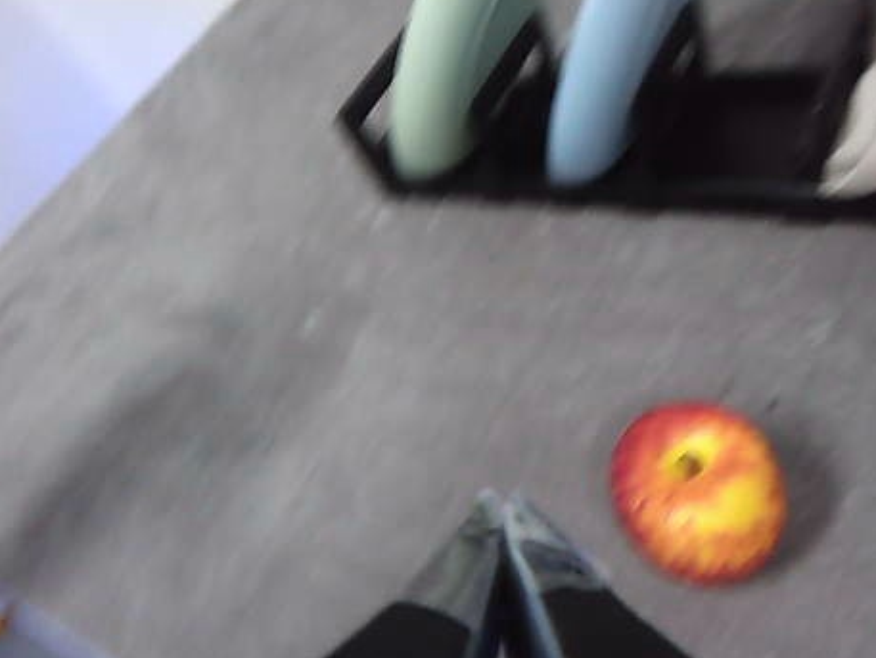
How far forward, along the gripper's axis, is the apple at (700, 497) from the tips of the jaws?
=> About 177 mm along the axis.
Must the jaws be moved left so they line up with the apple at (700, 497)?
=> No
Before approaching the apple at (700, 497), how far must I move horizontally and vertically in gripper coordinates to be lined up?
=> You'd move 77 mm right and 100 mm down.
